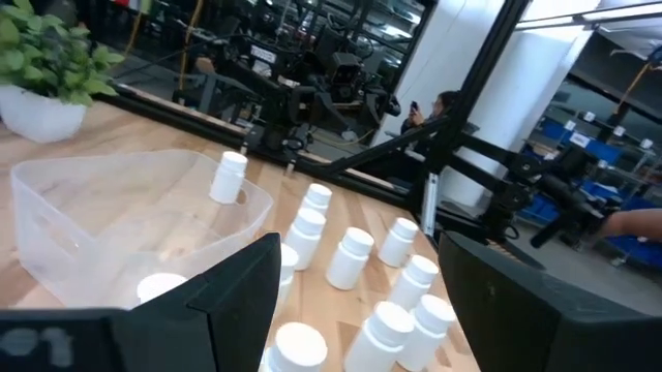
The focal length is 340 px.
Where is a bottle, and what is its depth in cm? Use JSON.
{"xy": [355, 247], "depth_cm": 40.0}
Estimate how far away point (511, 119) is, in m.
2.899
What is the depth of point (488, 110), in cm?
298.0
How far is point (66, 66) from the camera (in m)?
0.420
